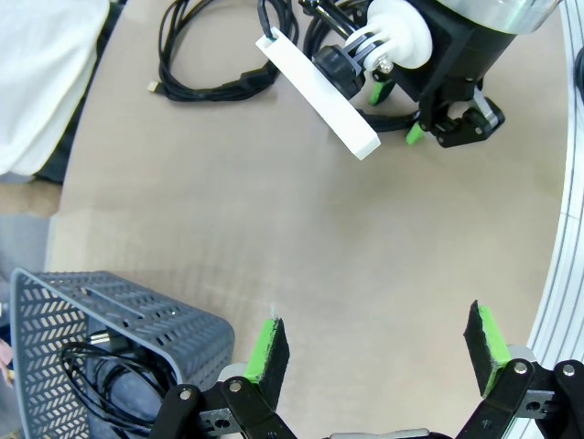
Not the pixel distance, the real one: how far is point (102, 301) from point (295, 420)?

23.0cm

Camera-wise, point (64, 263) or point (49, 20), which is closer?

Point (49, 20)

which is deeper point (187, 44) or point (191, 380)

Point (187, 44)

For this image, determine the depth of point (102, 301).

26.1cm

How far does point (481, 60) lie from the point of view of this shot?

14.4cm

